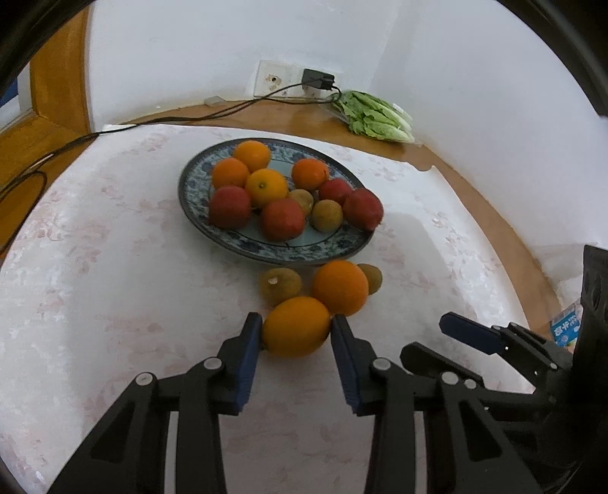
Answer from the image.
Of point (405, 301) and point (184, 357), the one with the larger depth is point (405, 301).
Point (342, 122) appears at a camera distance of 42.8 cm.
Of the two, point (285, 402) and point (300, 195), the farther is point (300, 195).
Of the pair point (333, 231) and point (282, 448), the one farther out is point (333, 231).
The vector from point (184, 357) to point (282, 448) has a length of 7.3 cm.
